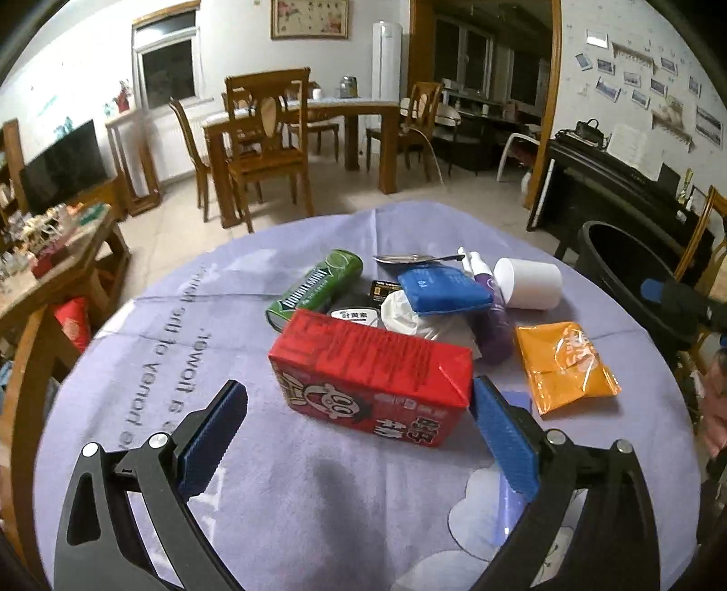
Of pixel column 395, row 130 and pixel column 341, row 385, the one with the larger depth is pixel column 395, row 130.
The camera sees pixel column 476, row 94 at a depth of 3.44 m.
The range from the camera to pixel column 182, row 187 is 2.69 m.
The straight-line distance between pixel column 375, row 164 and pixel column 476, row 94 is 2.77 m.
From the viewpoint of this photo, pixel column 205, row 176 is 1.82 m away.
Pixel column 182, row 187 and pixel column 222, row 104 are 1.12 m apart.
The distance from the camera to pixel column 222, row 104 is 2.43 m.
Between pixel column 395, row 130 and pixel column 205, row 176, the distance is 1.56 m.
